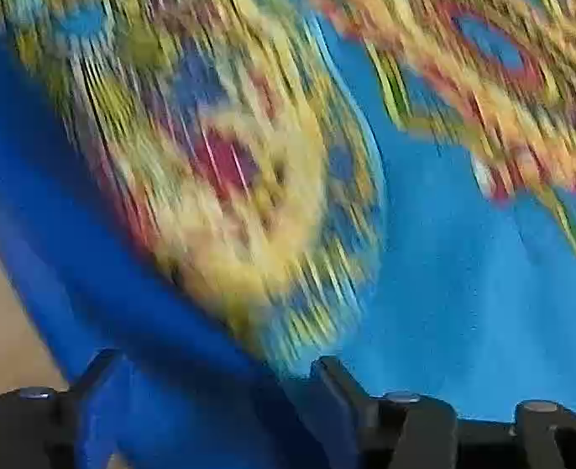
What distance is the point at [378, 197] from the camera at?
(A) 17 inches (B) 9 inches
(B)
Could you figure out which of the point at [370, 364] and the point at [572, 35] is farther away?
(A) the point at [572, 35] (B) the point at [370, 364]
(A)
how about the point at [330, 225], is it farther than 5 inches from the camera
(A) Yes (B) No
(A)
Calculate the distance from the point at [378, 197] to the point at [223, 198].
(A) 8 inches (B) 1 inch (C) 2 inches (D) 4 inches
(C)
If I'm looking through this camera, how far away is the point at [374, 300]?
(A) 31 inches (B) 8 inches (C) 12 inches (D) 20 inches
(B)
